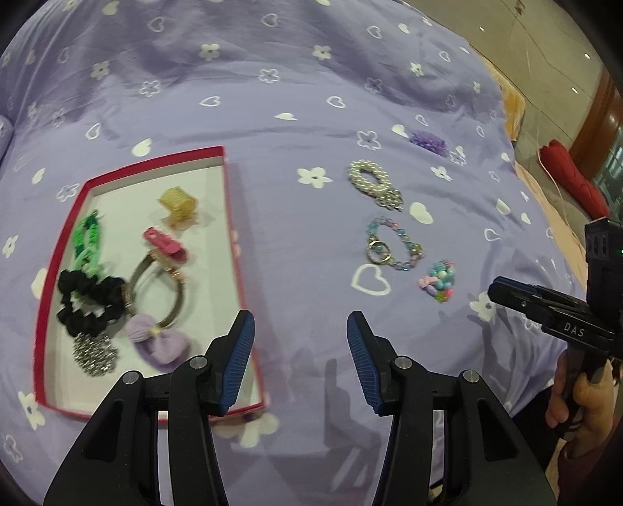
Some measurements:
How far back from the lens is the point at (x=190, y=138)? 30.9 cm
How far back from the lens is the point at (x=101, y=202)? 23.3 cm
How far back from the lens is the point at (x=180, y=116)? 32.2 cm
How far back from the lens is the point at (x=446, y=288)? 20.6 cm
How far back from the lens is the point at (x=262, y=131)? 32.5 cm
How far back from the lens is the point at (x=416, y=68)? 41.2 cm
